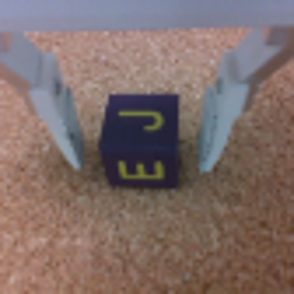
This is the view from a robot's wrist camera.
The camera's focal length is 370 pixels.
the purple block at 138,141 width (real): 1.3 inches
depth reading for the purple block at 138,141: 6.4 inches
